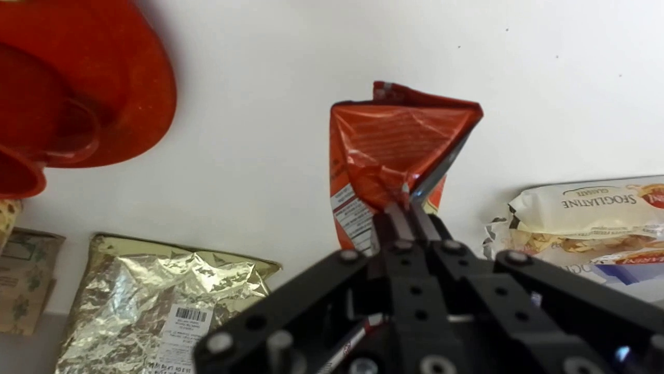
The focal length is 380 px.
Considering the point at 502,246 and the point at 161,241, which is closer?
the point at 502,246

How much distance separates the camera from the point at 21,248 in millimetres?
518

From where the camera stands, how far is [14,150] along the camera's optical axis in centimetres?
25.0

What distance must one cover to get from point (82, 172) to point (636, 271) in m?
0.67

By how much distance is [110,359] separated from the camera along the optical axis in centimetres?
49.8

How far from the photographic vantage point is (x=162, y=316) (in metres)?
0.54

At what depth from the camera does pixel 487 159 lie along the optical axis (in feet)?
1.31

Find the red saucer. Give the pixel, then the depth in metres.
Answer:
(140,103), 0.303 metres

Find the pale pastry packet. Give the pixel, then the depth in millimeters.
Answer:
[581,218], 413 millimeters

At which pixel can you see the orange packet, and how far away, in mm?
(400,145), 155 mm

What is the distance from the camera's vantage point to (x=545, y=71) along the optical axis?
303mm

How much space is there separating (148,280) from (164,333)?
77 mm

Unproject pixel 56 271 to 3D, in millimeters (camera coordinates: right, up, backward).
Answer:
(-401, -121, -554)

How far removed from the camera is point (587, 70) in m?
0.30

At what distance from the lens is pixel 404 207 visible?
15.8 centimetres

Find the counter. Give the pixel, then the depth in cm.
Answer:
(259, 182), 42.4 cm

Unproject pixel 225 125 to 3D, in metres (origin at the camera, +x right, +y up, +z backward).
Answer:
(-0.097, 0.057, -0.347)

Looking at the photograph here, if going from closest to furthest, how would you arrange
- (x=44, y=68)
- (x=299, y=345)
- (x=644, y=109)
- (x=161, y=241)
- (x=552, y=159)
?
1. (x=299, y=345)
2. (x=44, y=68)
3. (x=644, y=109)
4. (x=552, y=159)
5. (x=161, y=241)

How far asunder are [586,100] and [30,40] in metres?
0.43

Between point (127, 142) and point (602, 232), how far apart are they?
486 mm

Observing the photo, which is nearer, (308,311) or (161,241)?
(308,311)
